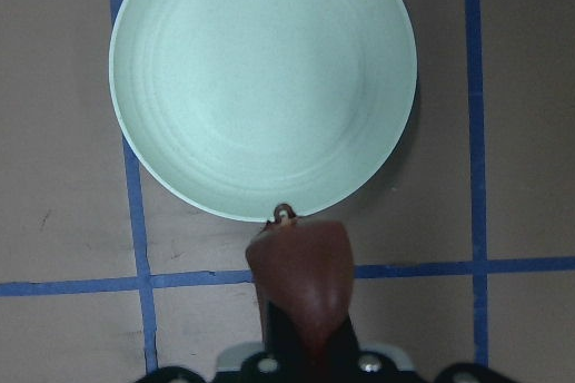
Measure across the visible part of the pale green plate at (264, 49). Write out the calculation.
Real size ≈ 19.7 cm
Edge pixels: (111, 87), (414, 44)
Size in pixels = sqrt((414 - 111)^2 + (87 - 44)^2) = 306 px
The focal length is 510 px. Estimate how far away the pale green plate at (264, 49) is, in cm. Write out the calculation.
Depth = focal length * real size / size in pixels = 510 * 19.7 / 306 = 32.8 cm
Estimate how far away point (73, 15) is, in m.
0.360
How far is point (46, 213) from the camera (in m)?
0.378
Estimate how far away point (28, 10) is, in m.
0.362
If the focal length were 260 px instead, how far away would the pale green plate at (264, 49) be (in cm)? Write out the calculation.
Depth = focal length * real size / size in pixels = 260 * 19.7 / 306 = 16.7 cm
